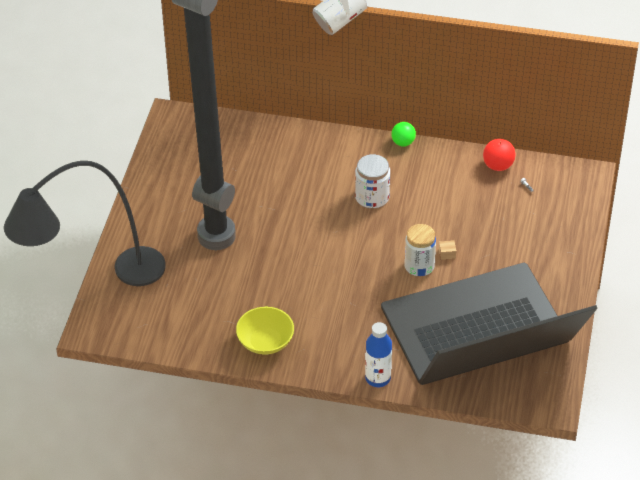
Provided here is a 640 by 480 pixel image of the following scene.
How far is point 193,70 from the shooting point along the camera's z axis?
3.755m

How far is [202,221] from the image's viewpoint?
13.617 feet

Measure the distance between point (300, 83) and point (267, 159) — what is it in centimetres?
29.7

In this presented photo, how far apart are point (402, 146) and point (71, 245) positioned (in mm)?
1087

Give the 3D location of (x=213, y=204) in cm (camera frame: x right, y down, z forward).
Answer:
(-23.1, -7.7, 403.0)

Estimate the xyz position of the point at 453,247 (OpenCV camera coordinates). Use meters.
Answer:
(0.295, 0.017, 4.106)

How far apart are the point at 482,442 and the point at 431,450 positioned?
0.128 m

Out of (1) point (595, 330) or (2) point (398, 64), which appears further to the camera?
(1) point (595, 330)

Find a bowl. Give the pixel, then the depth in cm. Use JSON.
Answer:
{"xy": [265, 330], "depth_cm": 397.6}

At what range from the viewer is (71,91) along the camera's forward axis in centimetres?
538.6

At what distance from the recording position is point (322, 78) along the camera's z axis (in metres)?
4.513

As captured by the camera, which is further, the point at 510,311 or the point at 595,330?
the point at 595,330

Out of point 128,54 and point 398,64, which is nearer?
point 398,64

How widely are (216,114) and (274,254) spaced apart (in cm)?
41.3

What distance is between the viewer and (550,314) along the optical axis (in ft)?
13.092

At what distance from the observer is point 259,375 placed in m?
3.899

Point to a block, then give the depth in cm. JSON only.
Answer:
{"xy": [447, 250], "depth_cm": 410.0}

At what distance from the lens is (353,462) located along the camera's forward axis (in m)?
4.493

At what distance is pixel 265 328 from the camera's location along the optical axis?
3.980m
